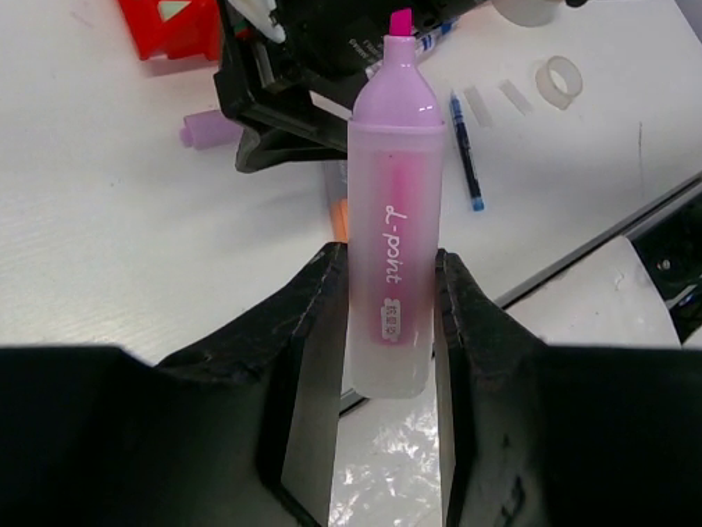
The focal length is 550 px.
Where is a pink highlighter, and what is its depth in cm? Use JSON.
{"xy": [396, 127], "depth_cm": 12.8}
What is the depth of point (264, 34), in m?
0.23
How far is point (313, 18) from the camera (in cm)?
23.9
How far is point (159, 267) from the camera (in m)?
0.37
